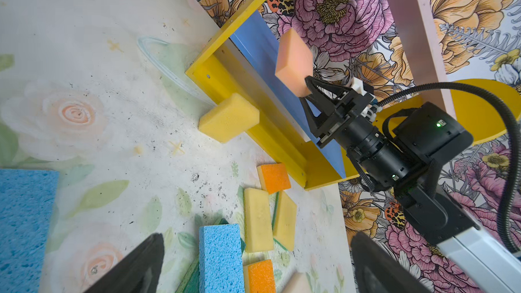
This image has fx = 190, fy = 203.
(1) Reading the photo as a north-up map, which of the small yellow sponge at 234,115 or the thick yellow sponge at 259,235 would you reach first when walking in from its southern edge? Return JSON.
Solution: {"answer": "the thick yellow sponge"}
(2) After mirroring the image top-to-bottom, which would appear higher, the thick yellow sponge at 259,235 or the small yellow sponge at 234,115? Return JSON.
Solution: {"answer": "the thick yellow sponge"}
